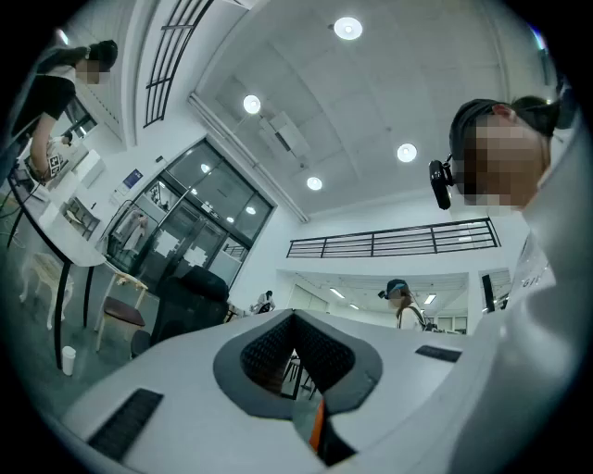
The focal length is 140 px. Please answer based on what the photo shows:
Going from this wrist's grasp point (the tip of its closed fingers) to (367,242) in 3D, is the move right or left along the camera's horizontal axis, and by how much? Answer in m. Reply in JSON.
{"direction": "right", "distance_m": 2.059}

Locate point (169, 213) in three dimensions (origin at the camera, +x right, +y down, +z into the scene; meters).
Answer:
(-3.298, -0.606, 2.882)

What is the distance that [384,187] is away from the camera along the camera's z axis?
4.330 metres

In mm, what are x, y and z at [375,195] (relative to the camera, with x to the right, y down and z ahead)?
(2828, -1460, 4506)

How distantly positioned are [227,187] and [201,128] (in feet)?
7.141

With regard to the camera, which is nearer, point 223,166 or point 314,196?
point 223,166

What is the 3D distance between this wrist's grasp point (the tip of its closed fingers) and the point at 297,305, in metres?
6.703

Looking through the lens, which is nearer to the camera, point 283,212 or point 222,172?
point 222,172

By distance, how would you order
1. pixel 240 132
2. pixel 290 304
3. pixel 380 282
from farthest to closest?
pixel 290 304 → pixel 240 132 → pixel 380 282

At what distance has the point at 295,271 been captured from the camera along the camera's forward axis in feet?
15.242

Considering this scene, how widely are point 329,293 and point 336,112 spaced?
7.320 m

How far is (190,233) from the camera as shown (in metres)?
3.305

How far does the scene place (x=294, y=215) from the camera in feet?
20.184

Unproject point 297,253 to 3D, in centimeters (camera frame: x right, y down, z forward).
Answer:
(6.0, 61.8, 518.2)

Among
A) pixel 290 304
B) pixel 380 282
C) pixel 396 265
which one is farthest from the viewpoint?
pixel 290 304

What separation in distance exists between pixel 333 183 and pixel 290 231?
266.1 centimetres

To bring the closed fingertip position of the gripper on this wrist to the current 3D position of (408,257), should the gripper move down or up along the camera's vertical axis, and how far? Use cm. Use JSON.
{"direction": "down", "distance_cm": 43.9}

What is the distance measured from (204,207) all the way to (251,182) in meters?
1.985

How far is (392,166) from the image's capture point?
399.8cm

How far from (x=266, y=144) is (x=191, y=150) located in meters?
2.597

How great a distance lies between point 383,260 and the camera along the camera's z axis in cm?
308.3

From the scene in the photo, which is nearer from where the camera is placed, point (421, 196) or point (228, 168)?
point (421, 196)

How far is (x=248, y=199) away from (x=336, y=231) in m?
3.393

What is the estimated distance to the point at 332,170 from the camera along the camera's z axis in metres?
5.011

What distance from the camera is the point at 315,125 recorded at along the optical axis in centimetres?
388.3

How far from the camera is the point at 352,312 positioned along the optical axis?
6765mm

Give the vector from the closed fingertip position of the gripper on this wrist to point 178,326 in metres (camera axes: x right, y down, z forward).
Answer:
(-0.776, 0.533, 0.548)
